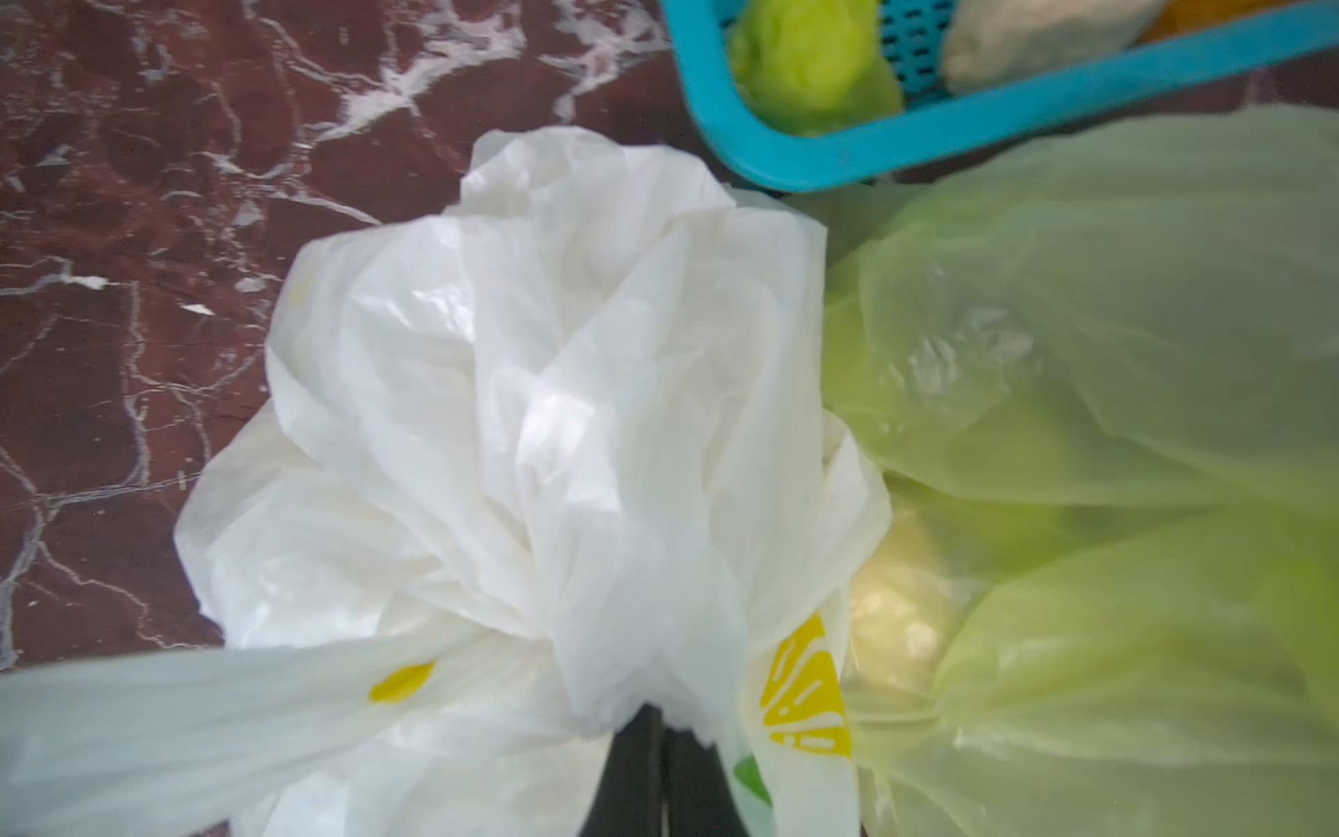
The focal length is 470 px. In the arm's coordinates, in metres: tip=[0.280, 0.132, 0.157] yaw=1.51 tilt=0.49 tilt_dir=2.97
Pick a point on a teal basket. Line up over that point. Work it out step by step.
Teal basket: pixel (946, 126)
Where the gripper would land: (645, 525)
Offset right in the picture ≈ 0.085 m
Offset up in the picture ≈ 0.130 m
Picture right, in the arm's axes = (cos(yaw), sin(yaw)) = (cos(1.51), sin(1.51)) = (0.061, 0.998)
Picture up, in the arm's axes = (-sin(yaw), cos(yaw)) = (-0.998, 0.061)
Move = offset right × picture right + offset up × picture up = 0.085 × (0.061, 0.998) + 0.130 × (-0.998, 0.061) = (-0.125, 0.093) m
Goal = tip + move = (0.280, 0.132) + (-0.125, 0.093) = (0.155, 0.225) m
Distance to move = √((-0.125)² + 0.093²) = 0.156 m
Lined up before moving (within 0.02 m)? 0.156 ≥ 0.02, so no
